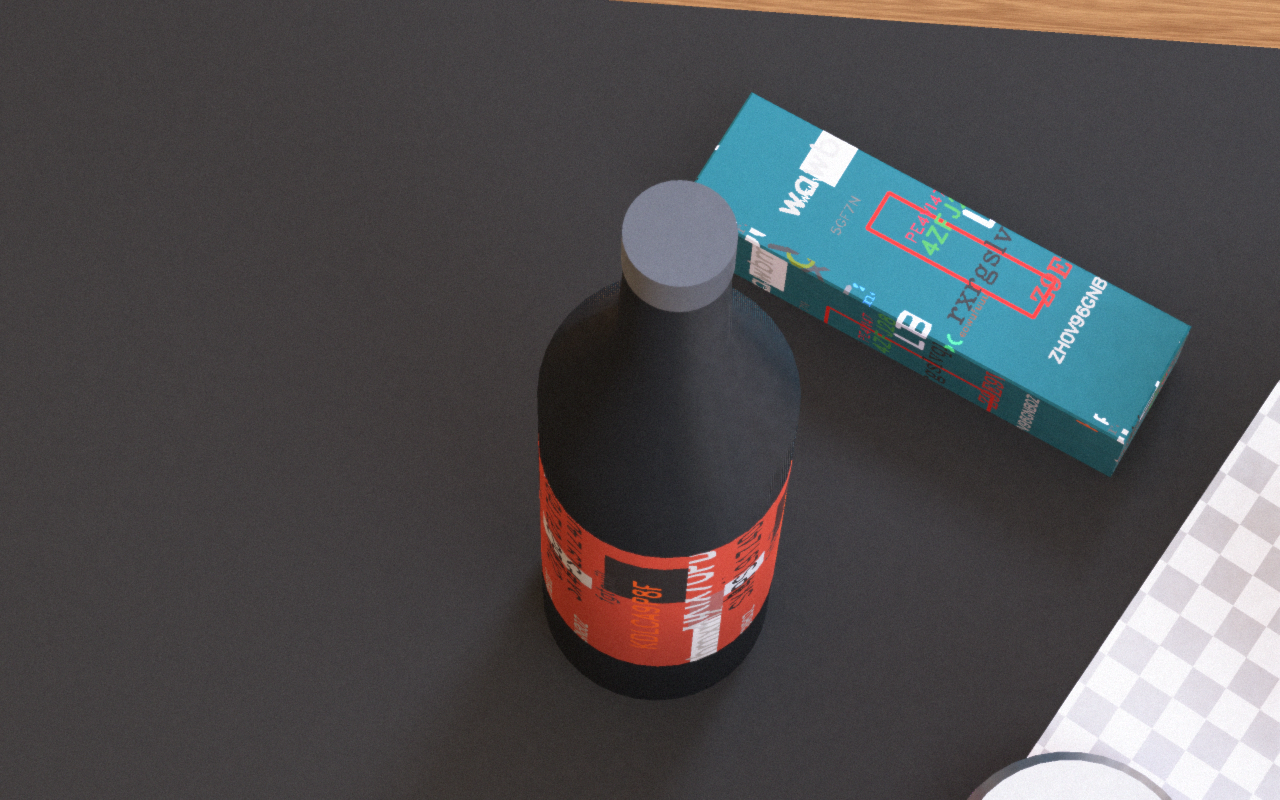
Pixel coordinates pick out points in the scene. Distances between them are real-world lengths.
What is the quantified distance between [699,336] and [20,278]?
1.213ft

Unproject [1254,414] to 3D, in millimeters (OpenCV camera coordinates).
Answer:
(211, 5, 1225)

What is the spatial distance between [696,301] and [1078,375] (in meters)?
0.300

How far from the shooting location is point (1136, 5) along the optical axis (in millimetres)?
2173

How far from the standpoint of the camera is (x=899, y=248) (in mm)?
1208

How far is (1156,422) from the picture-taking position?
1.223m

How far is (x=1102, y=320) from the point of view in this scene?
3.935 ft

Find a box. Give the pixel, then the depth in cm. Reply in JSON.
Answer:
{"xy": [941, 286], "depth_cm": 120.3}

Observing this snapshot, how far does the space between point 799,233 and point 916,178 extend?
6.6 centimetres

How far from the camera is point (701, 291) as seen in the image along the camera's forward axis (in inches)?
36.12

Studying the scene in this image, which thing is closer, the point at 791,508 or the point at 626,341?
the point at 626,341

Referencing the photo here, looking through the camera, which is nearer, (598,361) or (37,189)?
(598,361)

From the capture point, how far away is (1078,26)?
7.110 feet

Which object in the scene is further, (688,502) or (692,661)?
(692,661)

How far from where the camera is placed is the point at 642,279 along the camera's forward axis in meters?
0.916

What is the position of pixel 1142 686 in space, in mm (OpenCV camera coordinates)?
(168, 96, 1189)

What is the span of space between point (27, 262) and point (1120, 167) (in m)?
0.385

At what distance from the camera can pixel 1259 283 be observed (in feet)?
4.076
